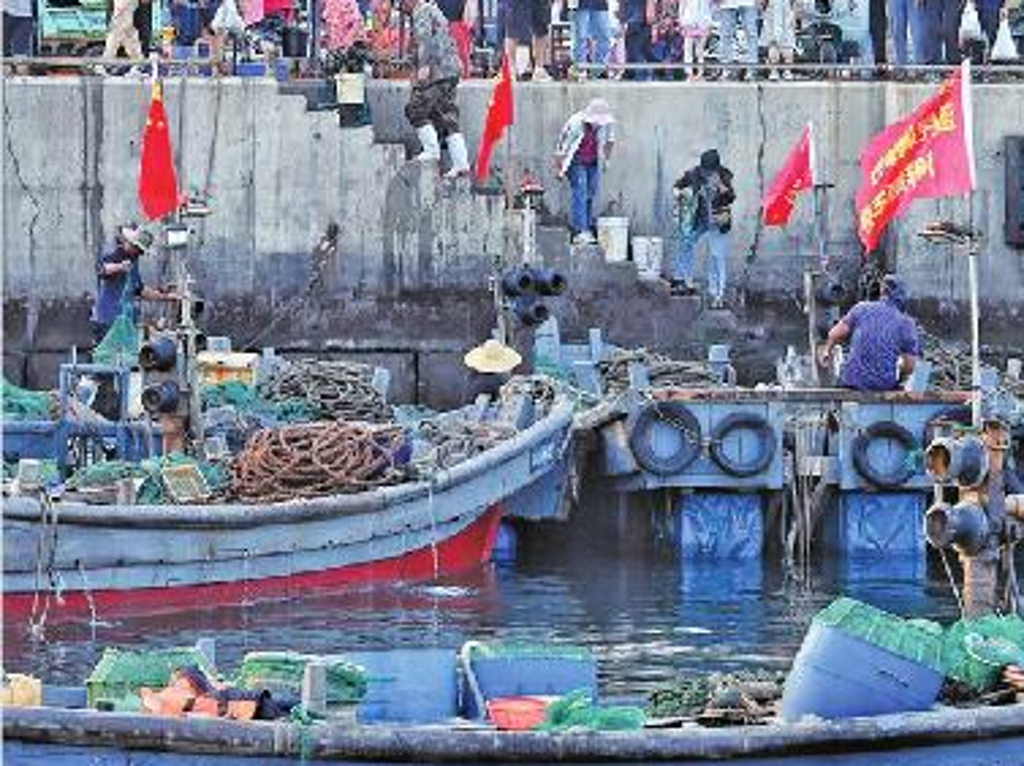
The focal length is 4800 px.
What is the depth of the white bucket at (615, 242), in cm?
3637.5
